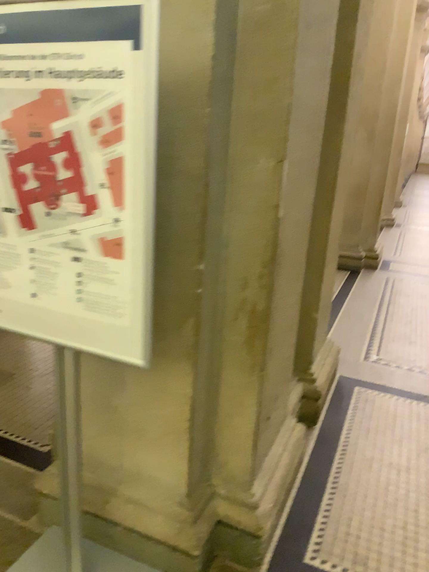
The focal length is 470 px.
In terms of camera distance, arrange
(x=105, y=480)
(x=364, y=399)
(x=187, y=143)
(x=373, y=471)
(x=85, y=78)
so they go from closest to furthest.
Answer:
(x=85, y=78) → (x=187, y=143) → (x=105, y=480) → (x=373, y=471) → (x=364, y=399)

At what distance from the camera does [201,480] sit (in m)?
1.75

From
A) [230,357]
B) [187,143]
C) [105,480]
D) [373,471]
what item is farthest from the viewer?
[373,471]

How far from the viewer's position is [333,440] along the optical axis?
2.56 meters

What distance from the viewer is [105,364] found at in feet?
5.57

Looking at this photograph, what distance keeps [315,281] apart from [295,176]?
1.09 metres

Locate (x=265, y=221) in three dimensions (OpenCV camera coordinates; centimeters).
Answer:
(17, -19, 152)

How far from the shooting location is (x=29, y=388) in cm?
286

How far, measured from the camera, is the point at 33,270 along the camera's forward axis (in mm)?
1299

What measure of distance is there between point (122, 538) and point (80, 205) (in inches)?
50.7

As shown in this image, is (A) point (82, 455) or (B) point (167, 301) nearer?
(B) point (167, 301)

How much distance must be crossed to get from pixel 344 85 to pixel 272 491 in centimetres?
184

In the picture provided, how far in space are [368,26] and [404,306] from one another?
2980mm

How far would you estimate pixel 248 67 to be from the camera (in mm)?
1417

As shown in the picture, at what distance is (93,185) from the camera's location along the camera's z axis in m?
1.14

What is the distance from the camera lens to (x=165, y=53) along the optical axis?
132cm

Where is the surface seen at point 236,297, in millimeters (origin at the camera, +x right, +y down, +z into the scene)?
(80, 60, 1623)

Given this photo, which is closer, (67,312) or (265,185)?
(67,312)

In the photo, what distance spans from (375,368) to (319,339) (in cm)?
82

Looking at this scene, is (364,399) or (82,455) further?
(364,399)

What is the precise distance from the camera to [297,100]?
1.48 meters

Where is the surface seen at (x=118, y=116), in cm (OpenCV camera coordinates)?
(-21, -37, 107)

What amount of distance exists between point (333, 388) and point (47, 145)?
2515 mm
